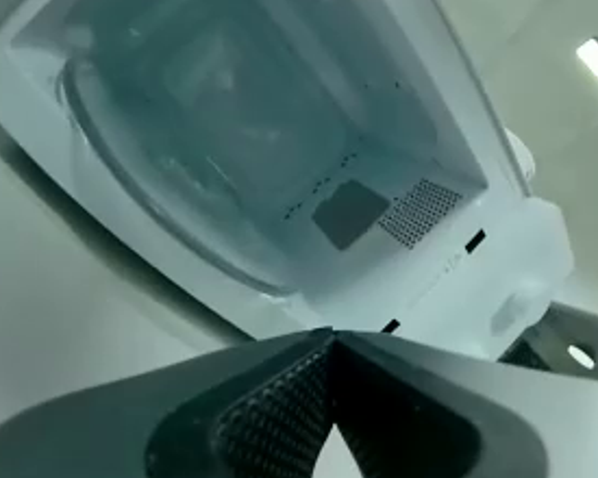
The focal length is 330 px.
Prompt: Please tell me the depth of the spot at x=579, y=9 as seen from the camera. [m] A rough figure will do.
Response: Roughly 1.81m from the viewpoint.

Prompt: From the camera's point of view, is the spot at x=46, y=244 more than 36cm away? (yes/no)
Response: no

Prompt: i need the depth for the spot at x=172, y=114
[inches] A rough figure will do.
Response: Around 15in.

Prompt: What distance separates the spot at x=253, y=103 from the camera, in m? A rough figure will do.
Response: I'd say 0.39m.

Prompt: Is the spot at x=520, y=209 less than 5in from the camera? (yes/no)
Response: no

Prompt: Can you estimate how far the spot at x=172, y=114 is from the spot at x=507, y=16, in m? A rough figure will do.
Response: Looks like 3.74m.

